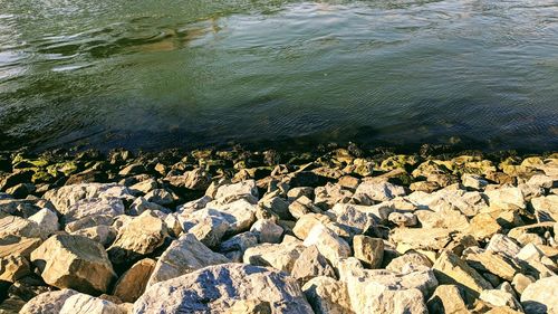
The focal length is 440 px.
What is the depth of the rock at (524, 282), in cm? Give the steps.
Edge pixels: (516, 291), (533, 276)
Physical size ≈ 23.1 cm
Apparent size = √((533 - 516)² + (291 - 276)²) = 23 px
Depth = focal length · physical size / apparent size = 440 · 23.1 / 23 = 441.9 cm
